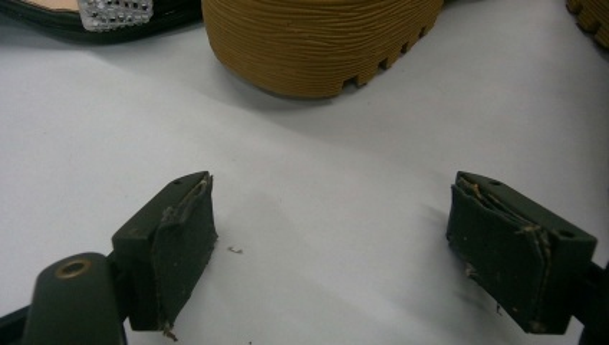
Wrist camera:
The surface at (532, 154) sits 4.8 inches from the camera.
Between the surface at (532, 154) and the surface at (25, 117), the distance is 8.4 inches.
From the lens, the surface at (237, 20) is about 4.5 inches away.
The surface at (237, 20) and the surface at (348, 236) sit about 3.5 inches from each other.
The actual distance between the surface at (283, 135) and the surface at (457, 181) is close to 2.7 inches.
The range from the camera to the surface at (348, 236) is 4.1 inches.
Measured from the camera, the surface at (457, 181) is 3.4 inches away.
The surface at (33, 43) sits 6.4 inches from the camera.
